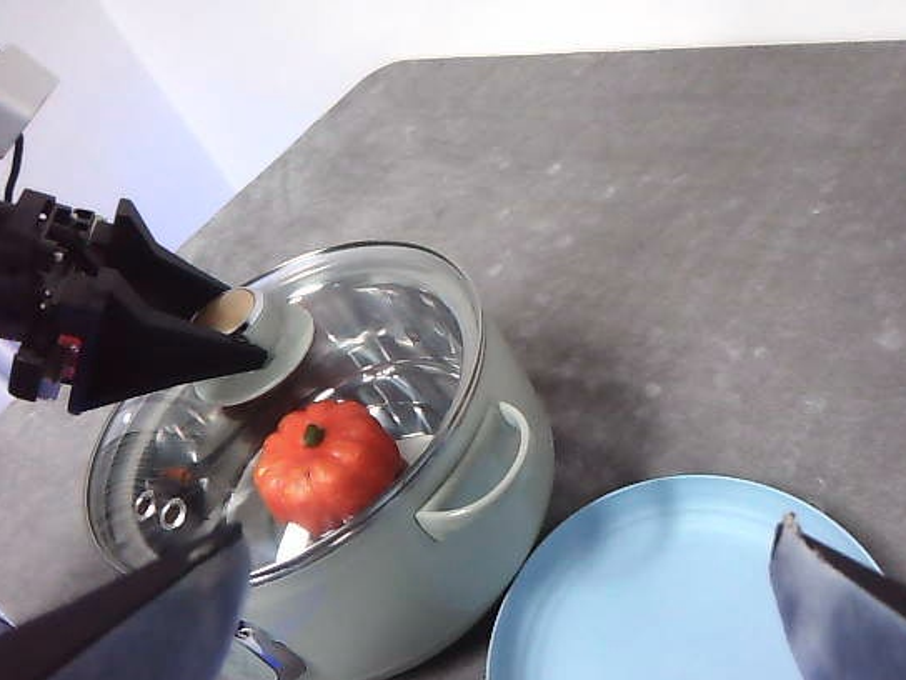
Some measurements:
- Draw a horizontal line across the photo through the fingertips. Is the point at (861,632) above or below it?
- Below
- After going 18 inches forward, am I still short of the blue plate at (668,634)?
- No
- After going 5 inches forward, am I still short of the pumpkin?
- Yes
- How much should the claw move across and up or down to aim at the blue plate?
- 3.2 inches to the right, then 7.2 inches down
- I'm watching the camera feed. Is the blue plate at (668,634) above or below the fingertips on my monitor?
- Below
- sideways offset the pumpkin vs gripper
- 4.0 inches to the left
